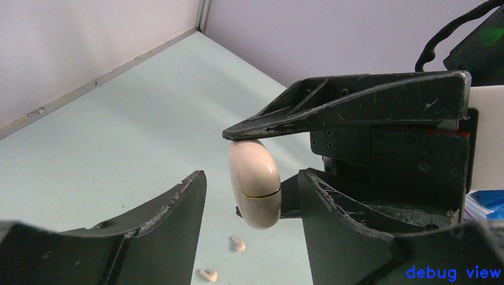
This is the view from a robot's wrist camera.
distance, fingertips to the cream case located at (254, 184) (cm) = 2.4
